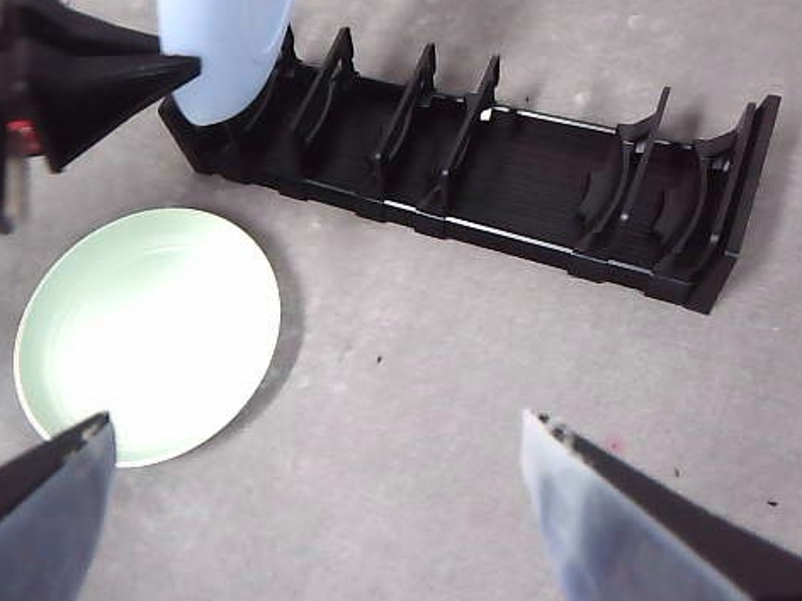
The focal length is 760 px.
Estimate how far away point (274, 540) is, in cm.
48.9
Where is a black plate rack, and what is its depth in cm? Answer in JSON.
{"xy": [636, 209], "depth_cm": 52.7}
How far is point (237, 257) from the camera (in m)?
0.58
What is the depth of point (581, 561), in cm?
11.2
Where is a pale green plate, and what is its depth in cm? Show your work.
Pixel: (148, 328)
Opposite edges: (36, 290), (262, 376)
Size in the image = sqrt((262 - 36)**2 + (376 - 290)**2) = 242 px
True size ~ 18.6 cm
Distance from the camera = focal length * true size / size in the image = 760 * 18.6 / 242 = 58.4 cm
